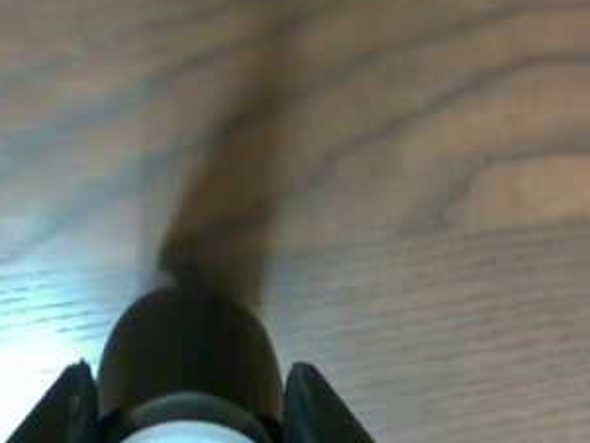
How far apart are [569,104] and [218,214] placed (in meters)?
0.096

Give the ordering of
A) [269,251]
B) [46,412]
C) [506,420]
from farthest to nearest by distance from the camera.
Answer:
[506,420] > [269,251] > [46,412]

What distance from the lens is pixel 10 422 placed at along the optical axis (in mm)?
186

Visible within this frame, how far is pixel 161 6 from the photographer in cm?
15.8

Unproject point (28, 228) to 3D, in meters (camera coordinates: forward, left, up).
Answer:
(0.169, 0.074, -0.002)

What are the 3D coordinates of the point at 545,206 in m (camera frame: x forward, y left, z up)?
(0.184, -0.066, 0.004)

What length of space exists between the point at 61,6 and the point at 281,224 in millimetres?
82

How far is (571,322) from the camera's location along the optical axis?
0.195m

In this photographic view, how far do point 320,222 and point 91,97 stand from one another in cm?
7.1

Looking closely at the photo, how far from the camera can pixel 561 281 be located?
19.1 centimetres

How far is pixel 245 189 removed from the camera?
0.567 ft

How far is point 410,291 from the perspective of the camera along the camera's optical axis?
0.187 meters

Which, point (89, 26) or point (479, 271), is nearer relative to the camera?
point (89, 26)

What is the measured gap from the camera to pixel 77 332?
17.9 cm

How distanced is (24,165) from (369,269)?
100 millimetres

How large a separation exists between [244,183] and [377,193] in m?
0.036

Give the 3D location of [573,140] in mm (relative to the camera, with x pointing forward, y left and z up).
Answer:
(179, -72, 22)

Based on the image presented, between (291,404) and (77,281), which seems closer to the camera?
(291,404)

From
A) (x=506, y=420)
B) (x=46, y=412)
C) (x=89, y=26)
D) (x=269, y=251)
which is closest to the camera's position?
(x=46, y=412)

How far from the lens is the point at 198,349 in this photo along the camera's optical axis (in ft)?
0.336

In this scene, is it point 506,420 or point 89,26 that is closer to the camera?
point 89,26

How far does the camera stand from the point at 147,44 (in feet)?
0.524
